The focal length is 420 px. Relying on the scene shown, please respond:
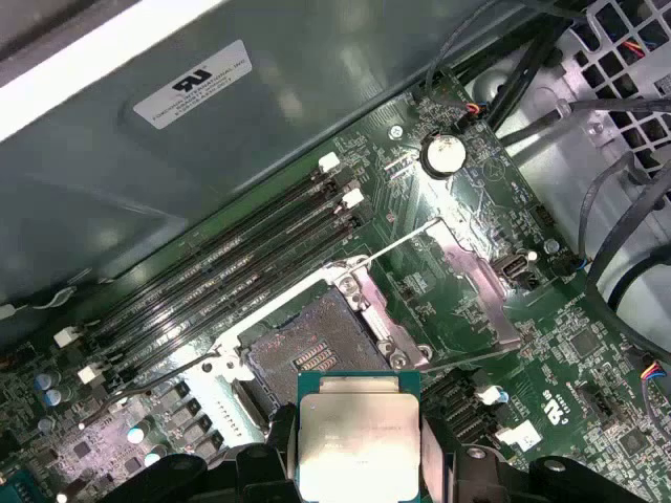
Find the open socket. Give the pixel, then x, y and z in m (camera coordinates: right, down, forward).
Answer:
(312, 355), at (-0.011, 0.051, 0.216)

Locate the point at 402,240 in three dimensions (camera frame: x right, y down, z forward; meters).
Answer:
(0.036, -0.009, 0.220)

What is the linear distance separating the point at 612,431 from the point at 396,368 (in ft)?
0.409

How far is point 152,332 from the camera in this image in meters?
0.217

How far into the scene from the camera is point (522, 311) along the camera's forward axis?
0.727ft

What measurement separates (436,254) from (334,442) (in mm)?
113

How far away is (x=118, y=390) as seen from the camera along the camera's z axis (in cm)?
21.5

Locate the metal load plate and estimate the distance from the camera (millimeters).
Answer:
[474, 286], 222 millimeters

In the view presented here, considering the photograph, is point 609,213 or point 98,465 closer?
point 98,465

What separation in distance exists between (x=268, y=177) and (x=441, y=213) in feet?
0.304

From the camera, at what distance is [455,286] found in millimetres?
222

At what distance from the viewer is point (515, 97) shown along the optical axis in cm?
22.0

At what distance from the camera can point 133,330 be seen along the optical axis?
21.6 cm

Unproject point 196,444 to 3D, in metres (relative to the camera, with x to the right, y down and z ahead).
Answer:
(-0.072, 0.098, 0.215)

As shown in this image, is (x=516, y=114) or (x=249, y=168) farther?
(x=516, y=114)

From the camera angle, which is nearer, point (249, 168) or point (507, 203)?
point (249, 168)

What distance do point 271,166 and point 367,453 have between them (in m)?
0.127

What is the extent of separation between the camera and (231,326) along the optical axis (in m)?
0.218

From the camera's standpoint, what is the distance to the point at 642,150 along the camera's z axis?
0.235 meters
